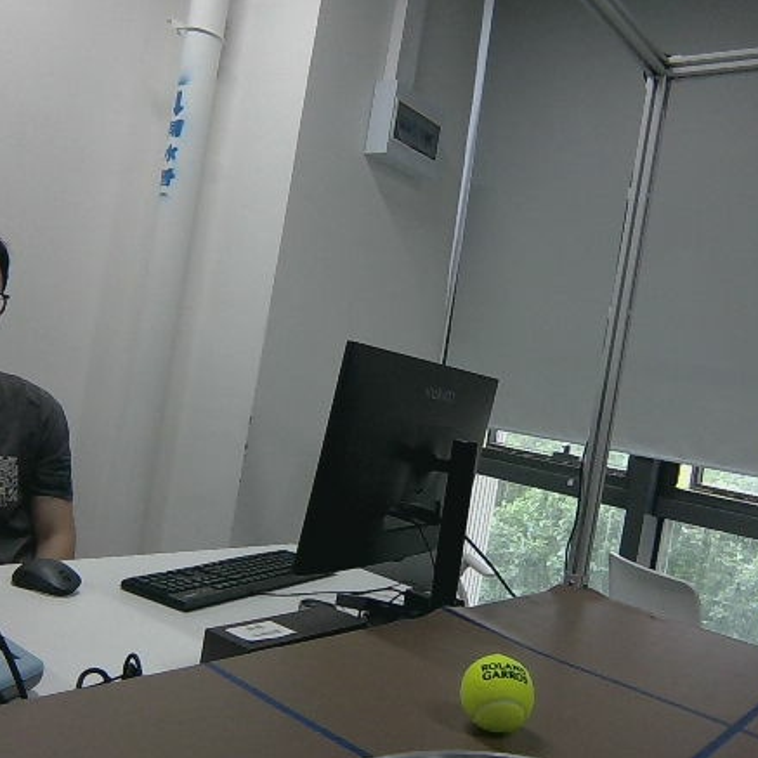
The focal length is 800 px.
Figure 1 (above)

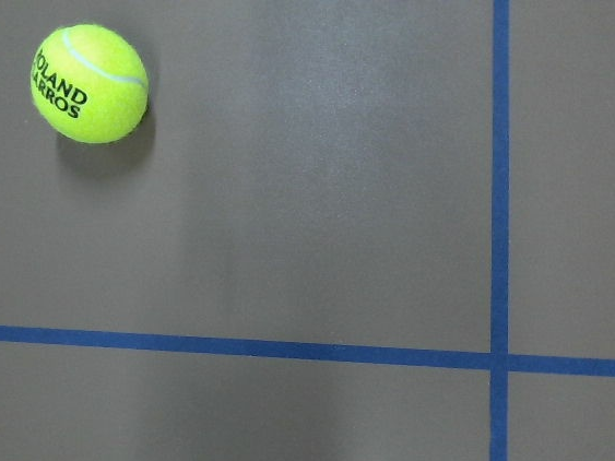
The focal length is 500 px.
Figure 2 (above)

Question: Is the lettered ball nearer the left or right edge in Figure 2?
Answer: Left

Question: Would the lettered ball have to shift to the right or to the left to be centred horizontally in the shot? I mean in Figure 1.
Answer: Left

